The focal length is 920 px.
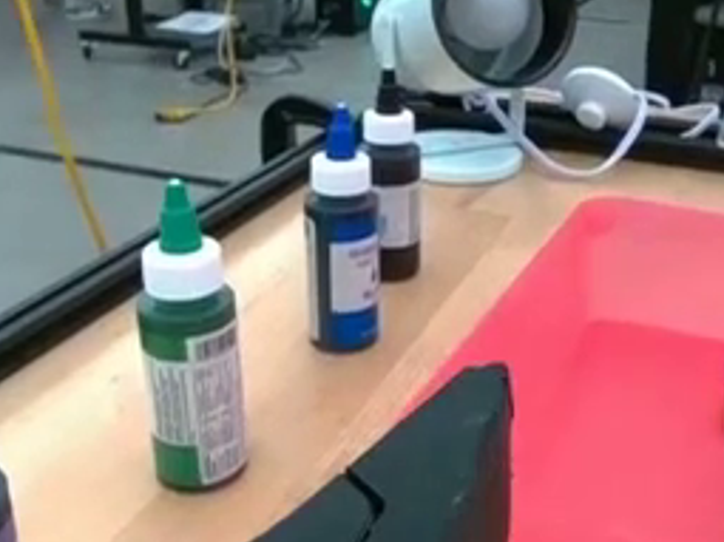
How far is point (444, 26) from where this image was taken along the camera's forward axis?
24.10 inches

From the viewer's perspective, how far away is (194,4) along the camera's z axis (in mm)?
3901

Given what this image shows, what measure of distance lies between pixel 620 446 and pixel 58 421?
23.6cm

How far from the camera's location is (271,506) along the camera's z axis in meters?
0.361

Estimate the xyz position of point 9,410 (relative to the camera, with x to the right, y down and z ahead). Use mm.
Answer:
(-147, 59, 428)

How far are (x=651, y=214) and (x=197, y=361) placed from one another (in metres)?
0.230

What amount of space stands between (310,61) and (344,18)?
0.437m

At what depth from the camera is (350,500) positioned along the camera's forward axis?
0.237 feet

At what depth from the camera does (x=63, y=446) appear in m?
0.402

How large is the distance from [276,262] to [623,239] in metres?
0.207

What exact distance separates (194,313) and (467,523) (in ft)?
0.897

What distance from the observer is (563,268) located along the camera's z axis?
1.394 ft

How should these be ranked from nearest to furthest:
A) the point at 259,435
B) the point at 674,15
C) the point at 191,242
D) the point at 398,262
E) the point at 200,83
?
1. the point at 191,242
2. the point at 259,435
3. the point at 398,262
4. the point at 674,15
5. the point at 200,83

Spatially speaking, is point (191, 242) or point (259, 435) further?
point (259, 435)

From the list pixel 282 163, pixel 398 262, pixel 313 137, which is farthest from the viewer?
pixel 313 137

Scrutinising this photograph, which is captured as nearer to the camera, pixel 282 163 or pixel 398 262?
pixel 398 262

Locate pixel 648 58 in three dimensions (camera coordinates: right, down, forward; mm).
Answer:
(349, -259, 1071)

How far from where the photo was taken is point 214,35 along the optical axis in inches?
139.04

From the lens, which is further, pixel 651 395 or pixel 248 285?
pixel 248 285

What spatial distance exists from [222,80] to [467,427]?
3.713 m

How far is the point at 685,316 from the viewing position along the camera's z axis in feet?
1.490

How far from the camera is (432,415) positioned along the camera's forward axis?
0.089 m

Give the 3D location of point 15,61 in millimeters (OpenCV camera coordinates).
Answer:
(-1461, -911, 4228)
